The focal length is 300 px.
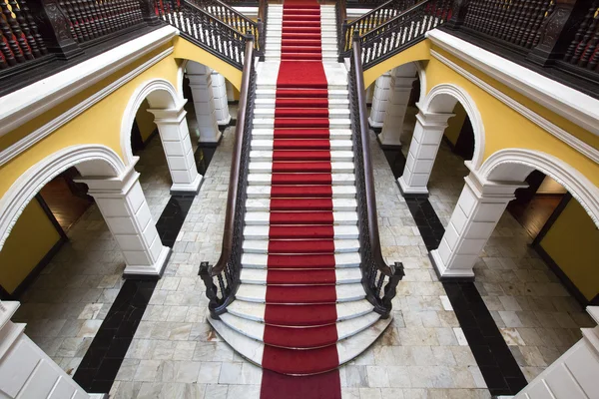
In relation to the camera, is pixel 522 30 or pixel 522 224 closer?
pixel 522 30

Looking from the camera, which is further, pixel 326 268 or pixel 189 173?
pixel 189 173

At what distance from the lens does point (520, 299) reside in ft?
18.0

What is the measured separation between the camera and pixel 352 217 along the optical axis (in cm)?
539

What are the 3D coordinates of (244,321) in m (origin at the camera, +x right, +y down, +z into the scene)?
(-0.87, 1.91, 4.73)

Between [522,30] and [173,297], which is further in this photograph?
[173,297]

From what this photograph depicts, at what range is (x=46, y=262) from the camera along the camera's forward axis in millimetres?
5918

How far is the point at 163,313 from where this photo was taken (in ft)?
16.9

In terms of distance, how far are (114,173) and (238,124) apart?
202 centimetres

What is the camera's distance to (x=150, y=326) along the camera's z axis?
4949 millimetres

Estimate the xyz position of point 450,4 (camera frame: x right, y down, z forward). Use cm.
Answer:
(307, -397, 614)

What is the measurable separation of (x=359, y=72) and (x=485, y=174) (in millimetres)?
2914

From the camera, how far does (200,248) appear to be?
6.32 metres

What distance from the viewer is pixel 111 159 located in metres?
4.28

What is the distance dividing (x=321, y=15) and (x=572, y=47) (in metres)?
6.36

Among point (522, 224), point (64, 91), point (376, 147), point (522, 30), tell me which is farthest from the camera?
point (376, 147)

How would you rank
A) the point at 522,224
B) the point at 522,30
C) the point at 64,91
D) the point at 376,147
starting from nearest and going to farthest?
the point at 64,91 → the point at 522,30 → the point at 522,224 → the point at 376,147

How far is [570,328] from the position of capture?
5043 millimetres

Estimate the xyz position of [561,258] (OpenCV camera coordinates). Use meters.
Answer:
(5.07, 1.15, 5.84)

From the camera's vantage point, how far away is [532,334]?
195 inches

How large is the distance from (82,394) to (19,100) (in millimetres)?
3407

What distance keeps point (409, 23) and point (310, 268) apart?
18.0ft

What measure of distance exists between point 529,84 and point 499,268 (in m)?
4.03
